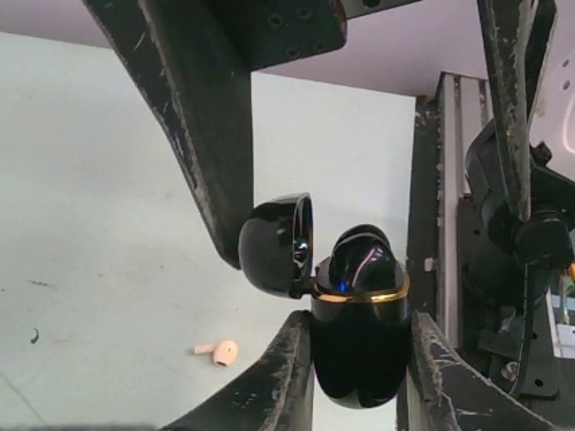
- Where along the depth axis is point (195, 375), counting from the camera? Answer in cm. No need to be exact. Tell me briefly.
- 40 cm.
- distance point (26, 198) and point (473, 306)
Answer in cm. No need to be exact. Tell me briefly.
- I'd say 37 cm.
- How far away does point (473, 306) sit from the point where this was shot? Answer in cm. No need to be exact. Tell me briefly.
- I'd say 43 cm.
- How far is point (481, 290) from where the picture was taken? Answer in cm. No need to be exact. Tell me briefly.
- It's roughly 42 cm from the lens.
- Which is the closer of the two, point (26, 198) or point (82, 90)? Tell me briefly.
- Point (26, 198) is closest.
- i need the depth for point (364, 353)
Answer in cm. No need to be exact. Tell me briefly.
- Its depth is about 12 cm.
